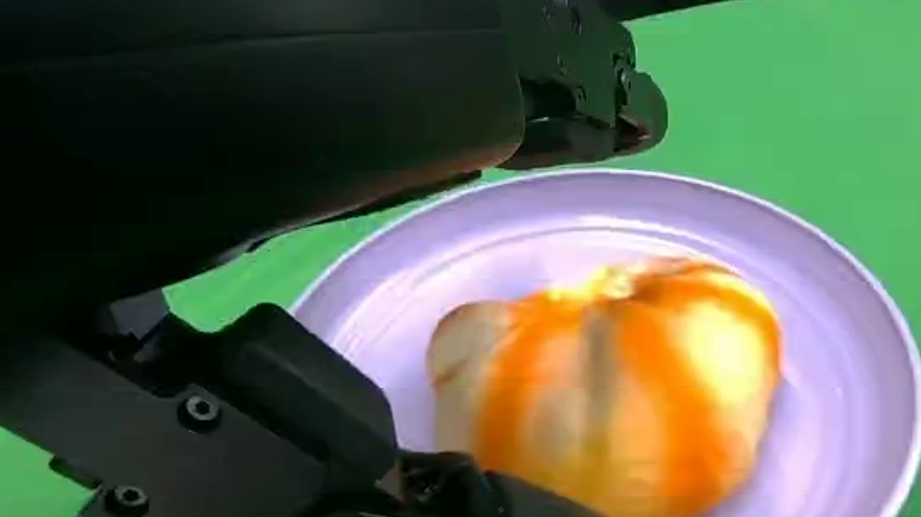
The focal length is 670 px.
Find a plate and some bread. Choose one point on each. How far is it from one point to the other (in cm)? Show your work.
Plate: at (853, 470), depth ~ 18.0 cm
Bread: at (617, 386), depth ~ 16.4 cm
Difference in the image plane ~ 7.0 cm
Depth difference = 18.0 - 16.4 = 1.6 cm
Straight-line distance = sqrt(difference in the image plane**2 + depth difference**2) = sqrt(7.0**2 + 1.6**2) = 7.2 cm
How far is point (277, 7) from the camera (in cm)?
6.1
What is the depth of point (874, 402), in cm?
19.1
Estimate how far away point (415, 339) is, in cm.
24.4
